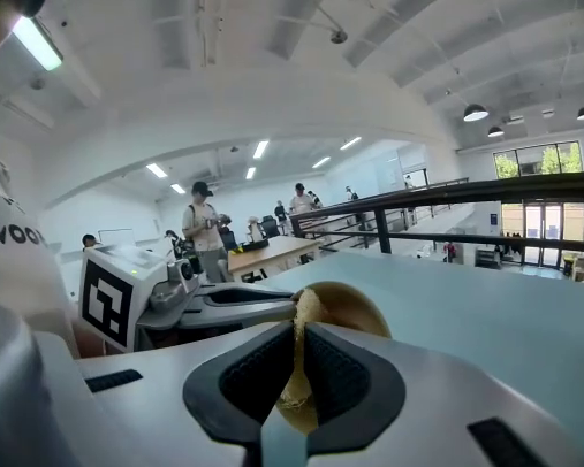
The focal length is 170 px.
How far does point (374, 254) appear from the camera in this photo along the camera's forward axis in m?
0.82

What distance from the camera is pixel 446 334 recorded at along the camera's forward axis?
0.815 ft

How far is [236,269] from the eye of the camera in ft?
4.15

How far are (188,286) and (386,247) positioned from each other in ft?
3.64

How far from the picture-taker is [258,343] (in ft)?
0.25

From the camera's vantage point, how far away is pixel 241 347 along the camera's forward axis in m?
0.07

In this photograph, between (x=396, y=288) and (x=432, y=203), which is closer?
(x=396, y=288)

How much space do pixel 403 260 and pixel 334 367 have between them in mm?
756

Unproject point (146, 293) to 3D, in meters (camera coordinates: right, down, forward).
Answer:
(-0.116, 0.048, 0.112)

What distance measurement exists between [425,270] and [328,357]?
64.4 cm

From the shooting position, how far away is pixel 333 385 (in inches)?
2.86

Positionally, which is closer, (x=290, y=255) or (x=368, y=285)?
(x=368, y=285)

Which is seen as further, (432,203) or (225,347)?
(432,203)

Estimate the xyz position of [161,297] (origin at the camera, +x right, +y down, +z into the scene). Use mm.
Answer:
(-104, 51, 117)

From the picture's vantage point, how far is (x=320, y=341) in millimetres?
84

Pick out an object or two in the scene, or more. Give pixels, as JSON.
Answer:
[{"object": "round tan bowl", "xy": [356, 306]}]

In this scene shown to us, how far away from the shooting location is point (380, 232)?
101.6cm

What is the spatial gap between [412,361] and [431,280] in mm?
571
